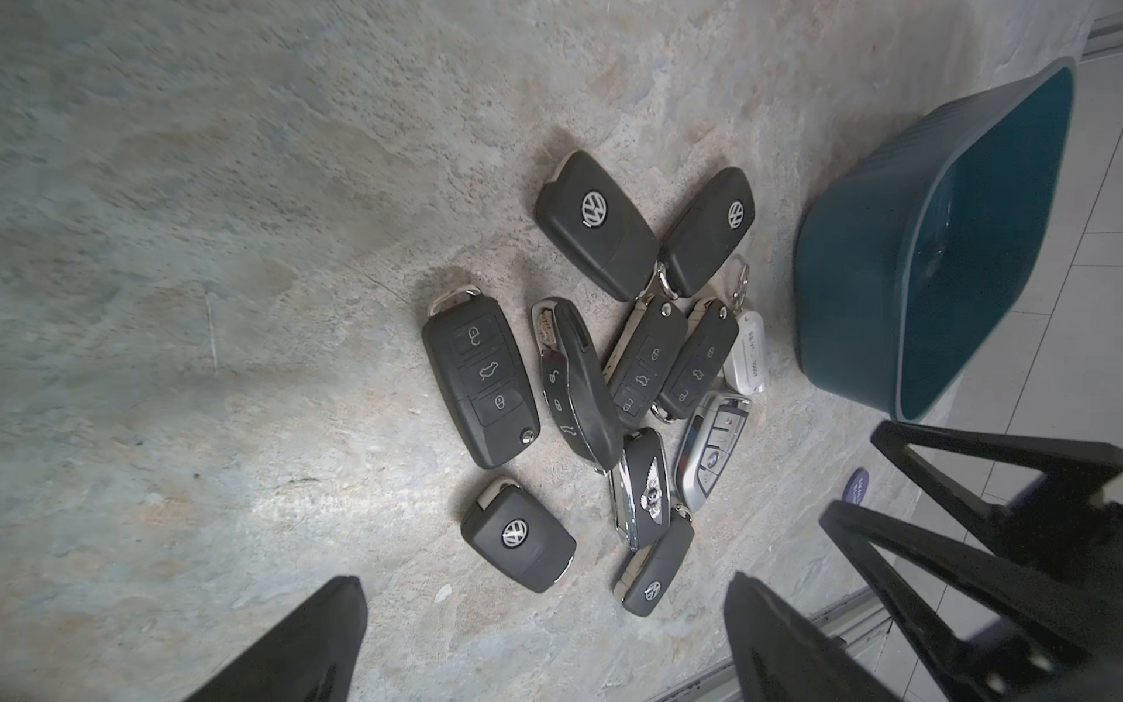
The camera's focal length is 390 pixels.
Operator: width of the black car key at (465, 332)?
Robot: ~3.3 cm
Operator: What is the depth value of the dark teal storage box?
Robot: ~23.3 cm
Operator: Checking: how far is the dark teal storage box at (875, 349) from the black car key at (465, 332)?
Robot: ~24.2 cm
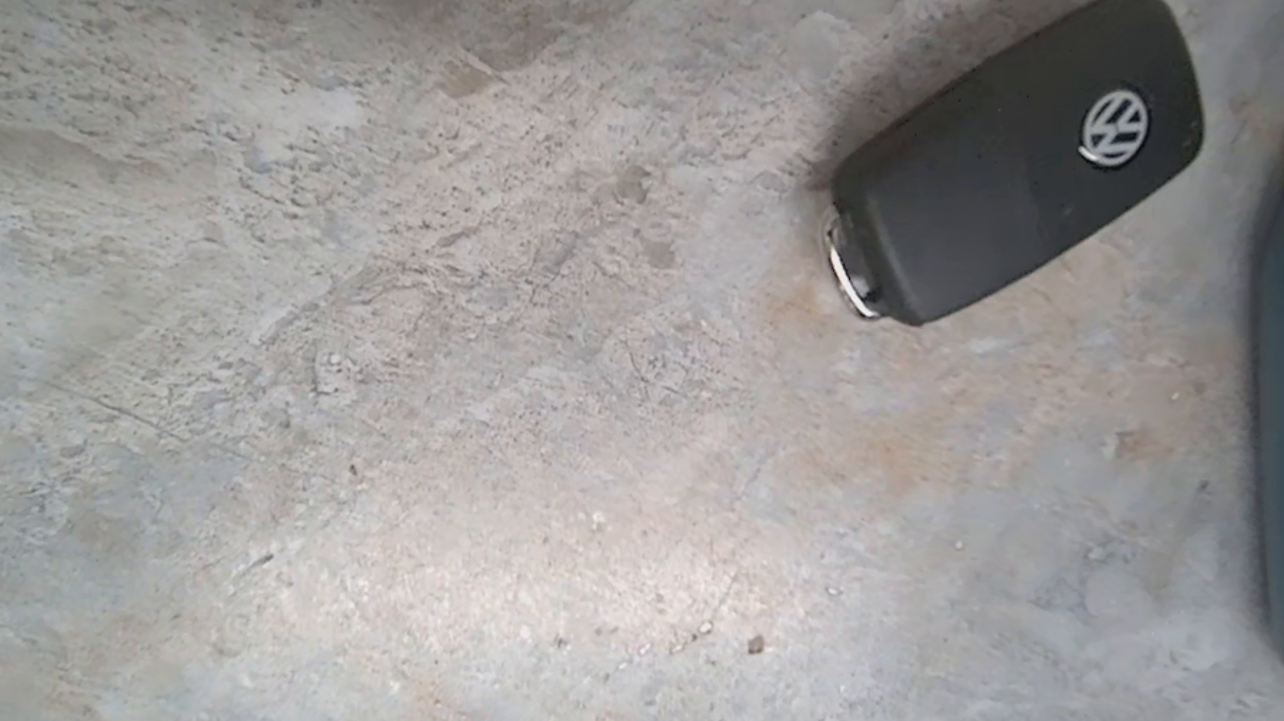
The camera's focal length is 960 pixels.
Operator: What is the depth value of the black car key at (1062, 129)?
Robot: ~16.0 cm
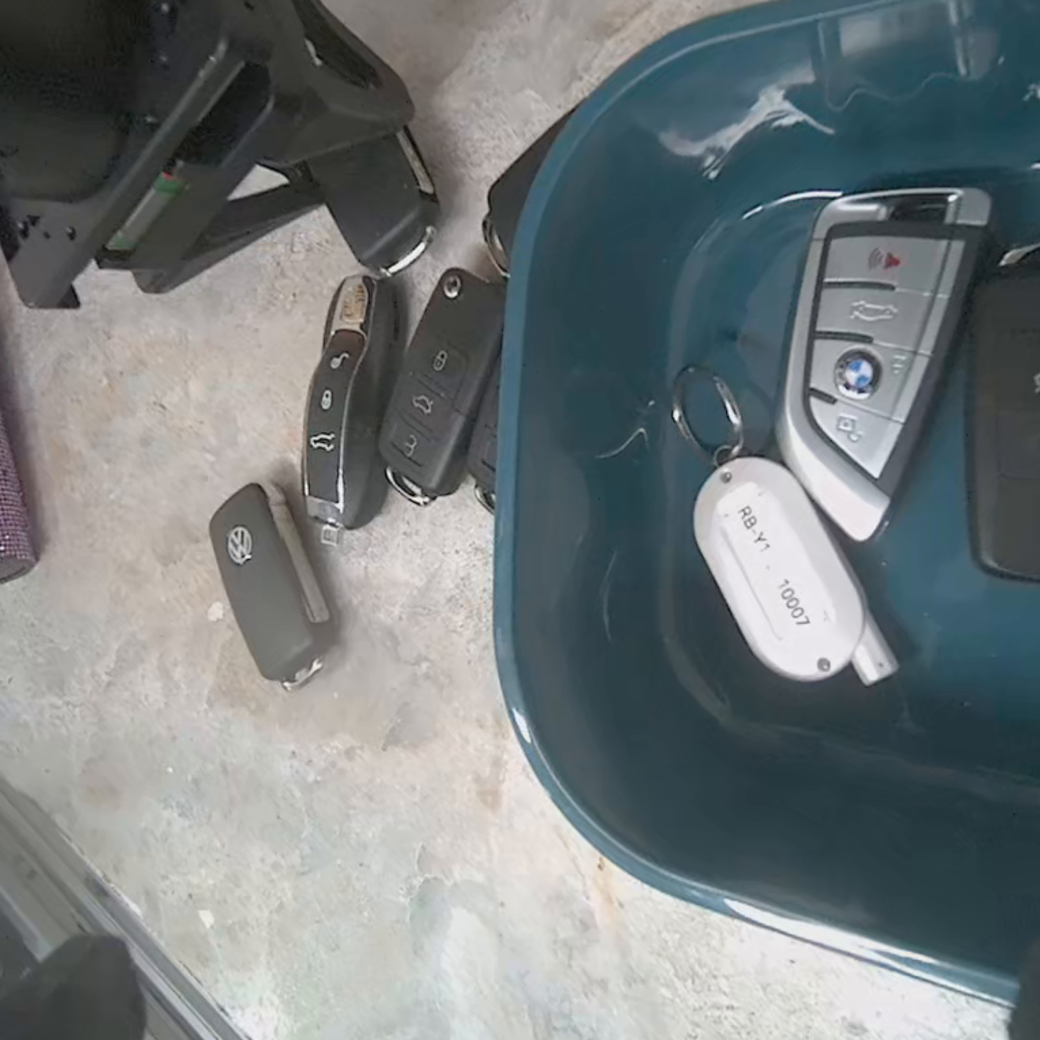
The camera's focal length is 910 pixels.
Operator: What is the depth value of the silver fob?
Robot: ~21.5 cm
